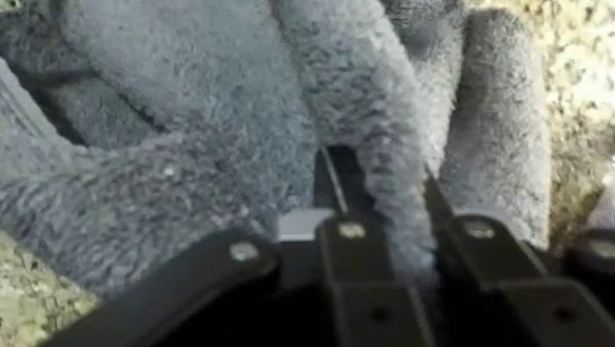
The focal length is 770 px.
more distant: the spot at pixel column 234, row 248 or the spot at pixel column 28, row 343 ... spot at pixel column 28, row 343
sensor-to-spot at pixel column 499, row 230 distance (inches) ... 5.3
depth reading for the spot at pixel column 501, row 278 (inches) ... 4.7
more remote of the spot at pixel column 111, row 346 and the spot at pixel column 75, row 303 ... spot at pixel column 75, row 303
